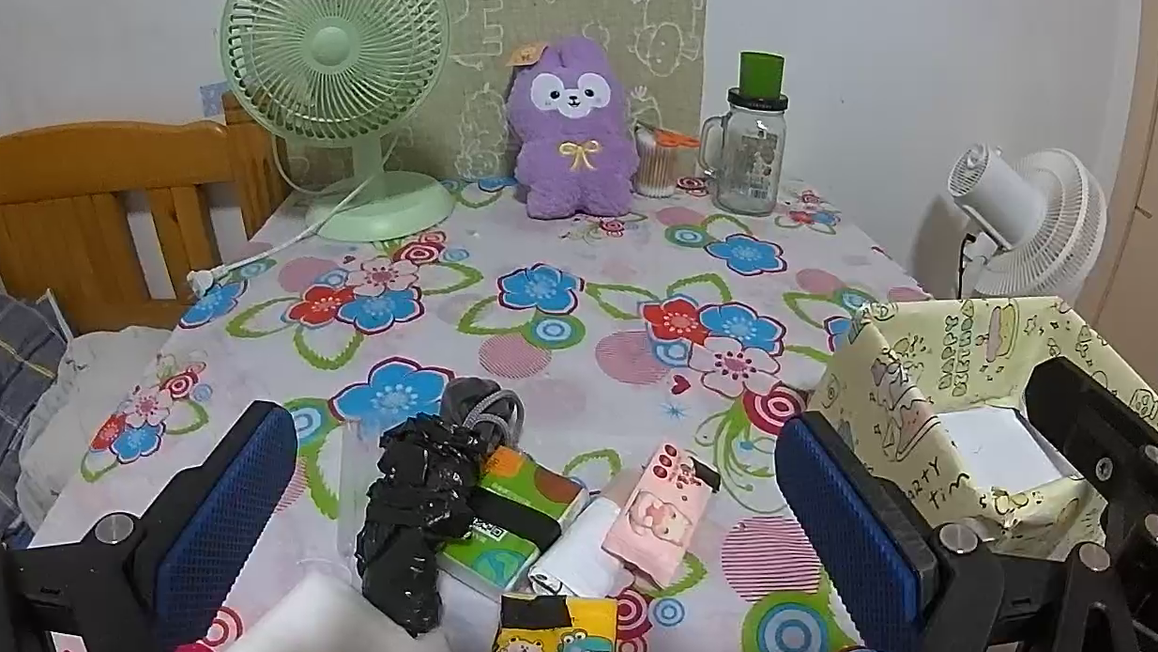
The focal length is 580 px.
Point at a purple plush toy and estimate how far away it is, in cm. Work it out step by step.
Pixel: (565, 108)
Edge pixels: (518, 135), (626, 122)
Span in pixels = √((626 − 518)² + (135 − 122)²) = 109 px
Real span ≈ 12.5 cm
Depth = focal length × real span ÷ span in pixels = 580 × 12.5 ÷ 109 = 66.5 cm
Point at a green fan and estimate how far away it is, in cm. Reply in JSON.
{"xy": [336, 19], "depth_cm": 45.8}
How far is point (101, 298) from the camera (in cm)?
77.3
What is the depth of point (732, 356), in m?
0.41
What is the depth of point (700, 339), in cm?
43.3
